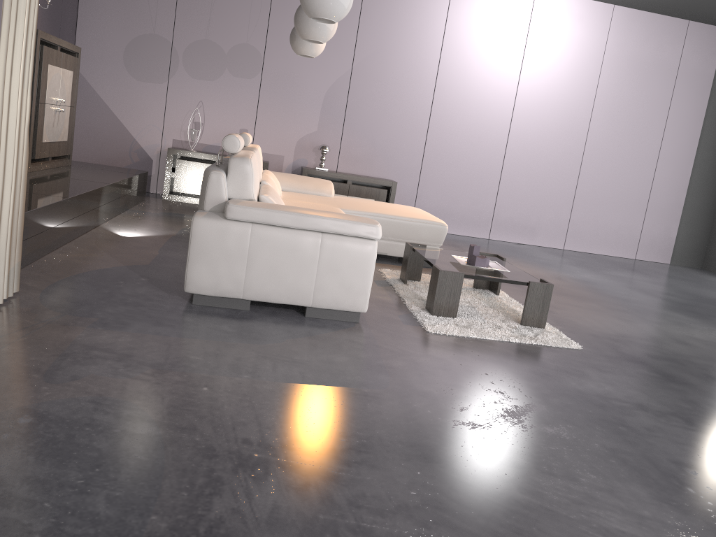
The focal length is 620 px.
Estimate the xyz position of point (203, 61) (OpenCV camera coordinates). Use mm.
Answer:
(-1717, -1951, 6865)

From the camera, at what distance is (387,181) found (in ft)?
22.8

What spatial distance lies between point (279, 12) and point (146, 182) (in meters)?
2.39

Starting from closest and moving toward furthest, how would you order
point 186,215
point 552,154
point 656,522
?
point 656,522
point 186,215
point 552,154

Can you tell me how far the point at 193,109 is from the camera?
6932mm

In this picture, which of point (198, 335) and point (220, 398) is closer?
point (220, 398)

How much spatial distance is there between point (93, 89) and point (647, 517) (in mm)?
6676

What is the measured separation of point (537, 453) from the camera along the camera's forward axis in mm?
2052

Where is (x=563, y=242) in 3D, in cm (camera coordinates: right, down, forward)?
(260, 6, 781)

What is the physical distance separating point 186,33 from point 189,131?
1.06 meters

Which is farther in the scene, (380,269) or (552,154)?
(552,154)

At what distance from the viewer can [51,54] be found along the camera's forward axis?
4.90 meters

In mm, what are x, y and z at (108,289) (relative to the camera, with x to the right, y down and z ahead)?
(-1257, 258, 3124)

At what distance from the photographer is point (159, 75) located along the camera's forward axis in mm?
6827

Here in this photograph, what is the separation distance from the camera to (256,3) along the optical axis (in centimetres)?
683

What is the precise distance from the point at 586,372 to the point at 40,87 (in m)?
4.36

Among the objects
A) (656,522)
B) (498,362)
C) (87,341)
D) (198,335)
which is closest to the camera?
(656,522)

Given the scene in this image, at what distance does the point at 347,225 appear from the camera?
10.1 feet

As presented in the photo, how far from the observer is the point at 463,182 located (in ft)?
24.6

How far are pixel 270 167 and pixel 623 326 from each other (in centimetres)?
436

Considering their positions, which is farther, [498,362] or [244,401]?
[498,362]

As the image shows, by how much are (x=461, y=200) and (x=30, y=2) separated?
5662 millimetres

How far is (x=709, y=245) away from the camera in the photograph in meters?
8.08
